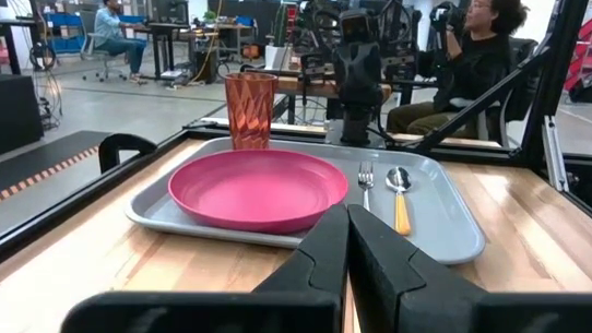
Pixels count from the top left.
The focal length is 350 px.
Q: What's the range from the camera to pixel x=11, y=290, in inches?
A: ~13.7 in
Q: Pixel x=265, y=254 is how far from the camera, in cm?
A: ~41.1 cm
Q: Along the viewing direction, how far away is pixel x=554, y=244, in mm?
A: ~445 mm
